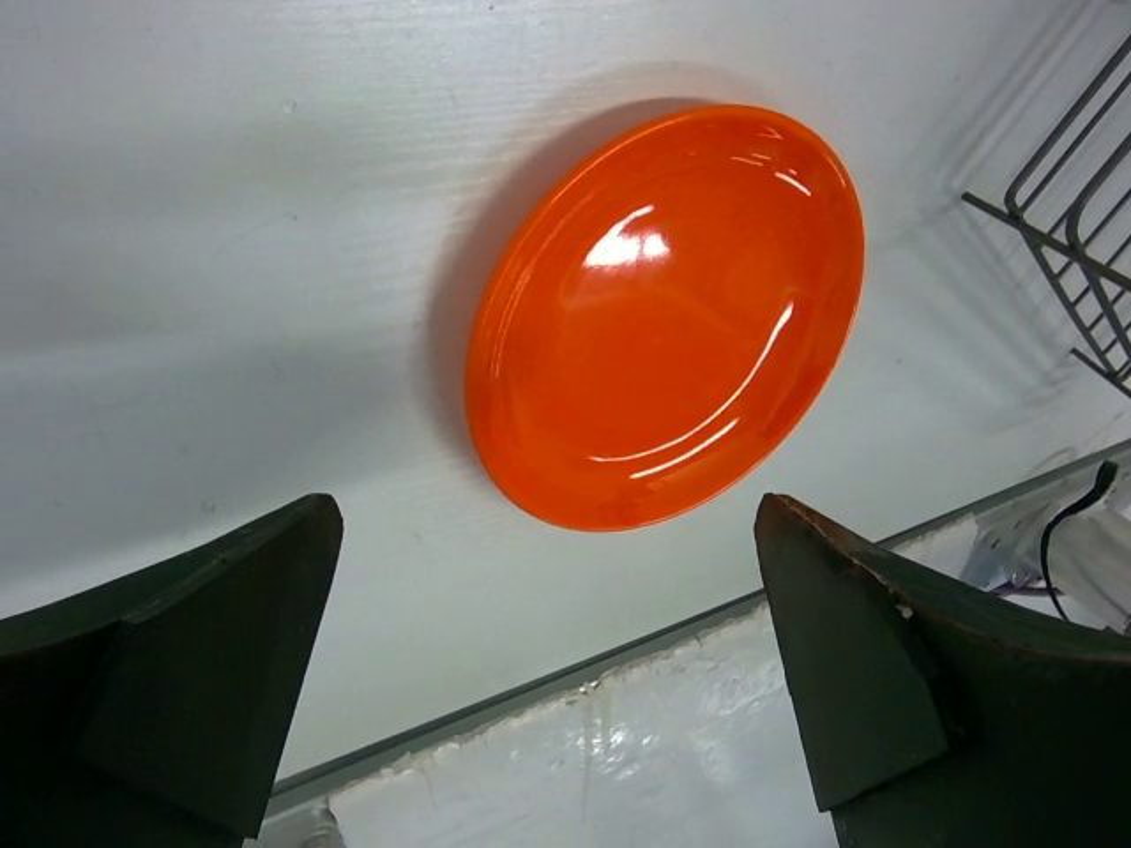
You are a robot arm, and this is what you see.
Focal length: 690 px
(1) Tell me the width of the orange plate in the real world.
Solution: Around 5.7 inches, I'd say.
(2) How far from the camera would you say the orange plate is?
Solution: 8.9 inches or so.
